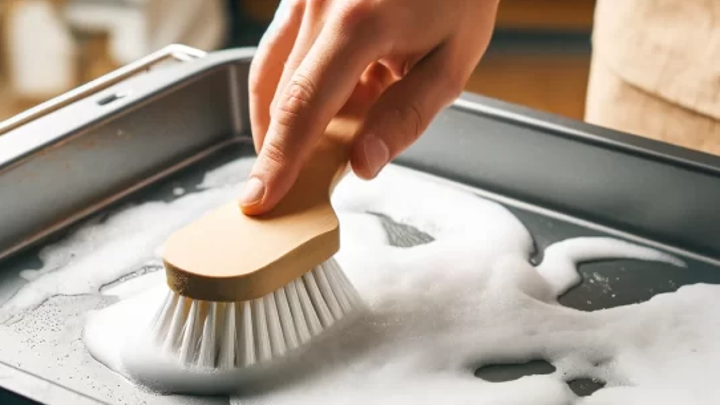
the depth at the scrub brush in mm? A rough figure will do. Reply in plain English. The scrub brush appears at a camera distance of 862 millimeters.
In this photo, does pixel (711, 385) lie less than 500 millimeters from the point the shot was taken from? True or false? false
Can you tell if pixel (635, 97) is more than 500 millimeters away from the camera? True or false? true
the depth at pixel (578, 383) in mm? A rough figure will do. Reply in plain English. Pixel (578, 383) sits 894 millimeters from the camera.
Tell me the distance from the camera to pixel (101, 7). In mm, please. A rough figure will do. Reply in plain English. Judging by eye, pixel (101, 7) is 2407 millimeters from the camera.
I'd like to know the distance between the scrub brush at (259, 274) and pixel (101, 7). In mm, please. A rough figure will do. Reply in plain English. Measured in 3D, the distance from the scrub brush at (259, 274) to pixel (101, 7) is 1600 millimeters.
